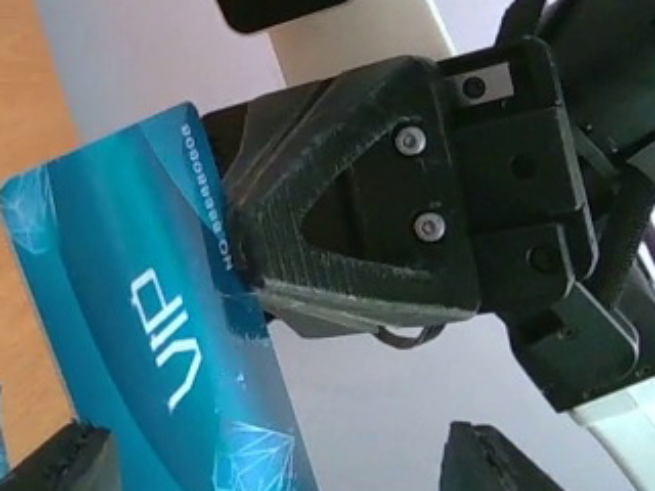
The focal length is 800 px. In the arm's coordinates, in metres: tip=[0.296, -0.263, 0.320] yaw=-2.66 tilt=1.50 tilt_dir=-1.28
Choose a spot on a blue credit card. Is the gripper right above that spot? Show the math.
Blue credit card: pixel (150, 320)
Spot straight below the gripper: left of the image
Error right in the image ~ -0.003 m
Error up in the image ~ 0.026 m
Image right, in the arm's axes = (cos(yaw), sin(yaw)) = (cos(-2.66), sin(-2.66)) = (-0.886, -0.463)
Image up, in the arm's axes = (-sin(yaw), cos(yaw)) = (0.463, -0.886)
Move = error right * image right + error up * image up = -0.003 * (-0.886, -0.463) + 0.026 * (0.463, -0.886) = (0.015, -0.022) m
Target = tip + move = (0.296, -0.263) + (0.015, -0.022) = (0.311, -0.285) m
Distance to move = sqrt(0.015**2 + (-0.022)**2) = 0.027 m
Lined up (within 0.02 m)? 0.027 >= 0.02, so no
